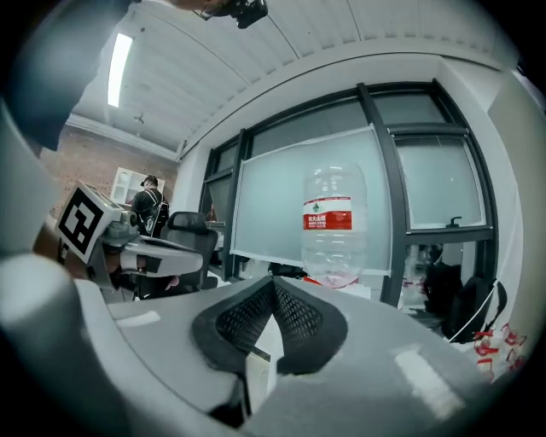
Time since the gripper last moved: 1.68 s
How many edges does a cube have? A cube has twelve edges.
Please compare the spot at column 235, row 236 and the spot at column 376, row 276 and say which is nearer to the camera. spot at column 376, row 276
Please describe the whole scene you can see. This is a wide, fisheye view of an indoor room with dark-framed windows, pale panels and a long ceiling light. A gripper with dark, textured fingers points towards a large clear container with a red label. On the left there is a black-and-white square marker, with a chair and a person in dark clothing further back.
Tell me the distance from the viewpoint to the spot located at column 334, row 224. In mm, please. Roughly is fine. 344
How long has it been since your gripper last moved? It has been 1.68 seconds since my gripper last moved.
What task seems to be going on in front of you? The open gripper seems to be lined up to pick up something ahead, though nothing is being held yet.
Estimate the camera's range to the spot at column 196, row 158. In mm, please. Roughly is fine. 1951
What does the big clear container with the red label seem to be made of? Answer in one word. Plastic
